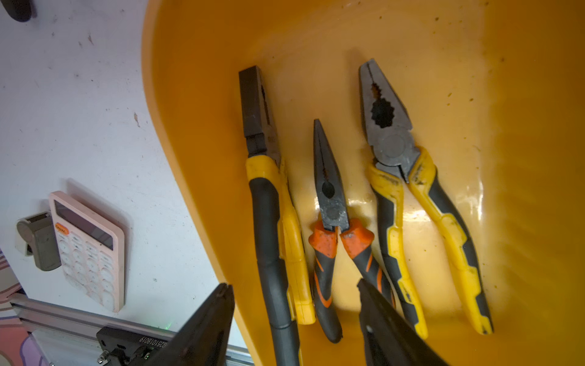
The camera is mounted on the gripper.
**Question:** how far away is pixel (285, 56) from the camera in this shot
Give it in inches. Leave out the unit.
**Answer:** 4.9

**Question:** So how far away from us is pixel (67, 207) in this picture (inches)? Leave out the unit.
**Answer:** 8.0

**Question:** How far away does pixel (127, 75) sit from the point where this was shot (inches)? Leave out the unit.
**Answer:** 6.4

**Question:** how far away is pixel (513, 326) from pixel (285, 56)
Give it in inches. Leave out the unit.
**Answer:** 8.2

